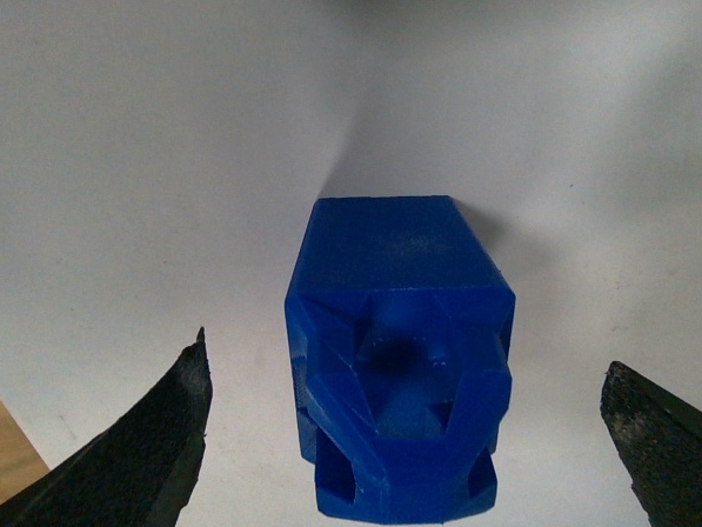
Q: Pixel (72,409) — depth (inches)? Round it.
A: 7
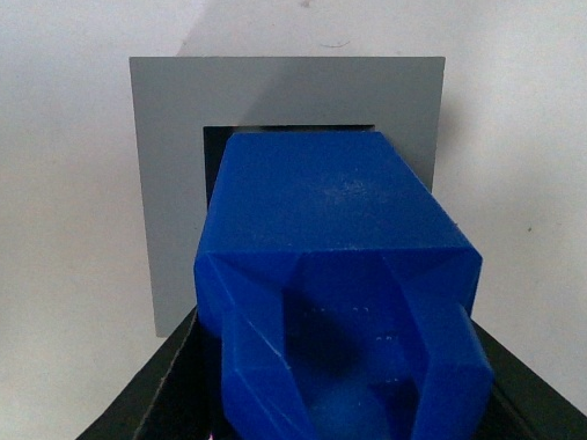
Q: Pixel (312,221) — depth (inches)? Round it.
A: 3
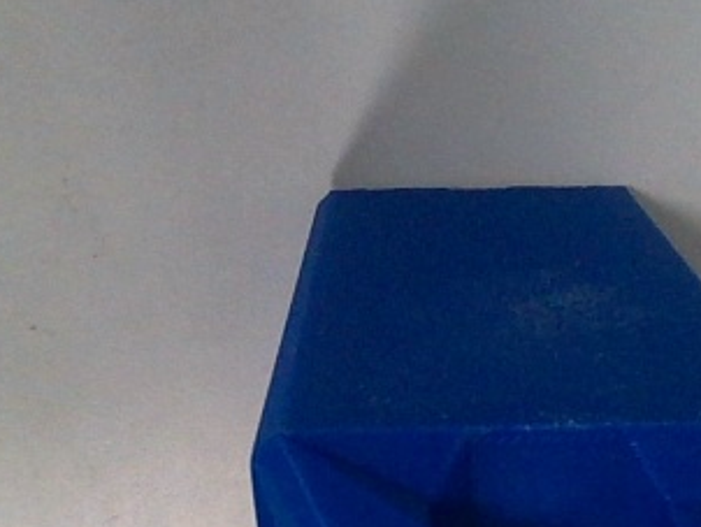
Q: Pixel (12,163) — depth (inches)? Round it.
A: 5
